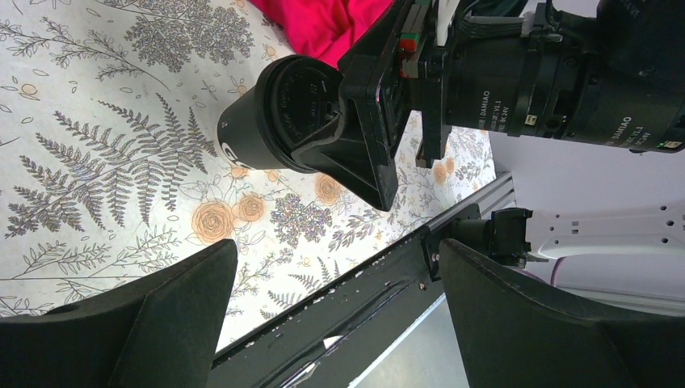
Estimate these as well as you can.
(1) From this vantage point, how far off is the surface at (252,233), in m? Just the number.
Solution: 0.347
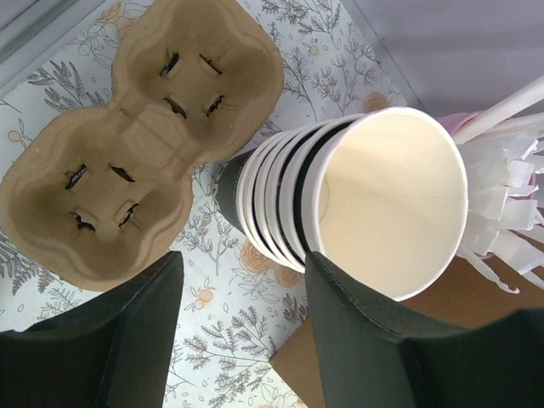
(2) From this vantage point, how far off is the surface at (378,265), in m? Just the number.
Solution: 0.191
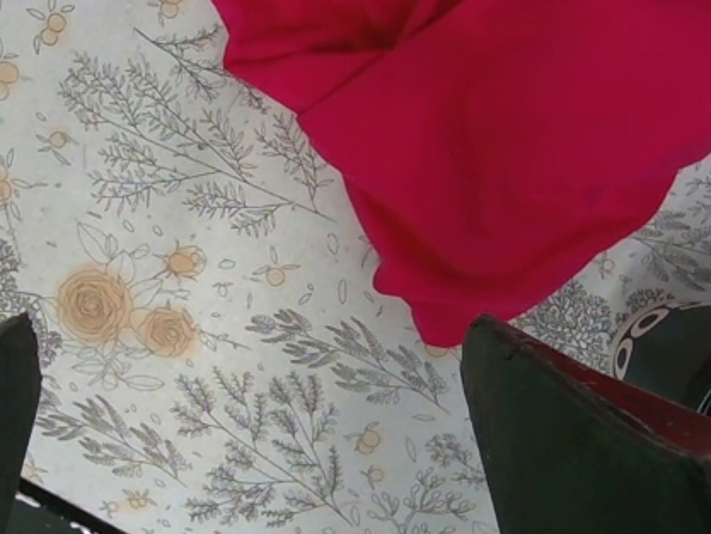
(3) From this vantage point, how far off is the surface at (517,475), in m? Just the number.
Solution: 0.124
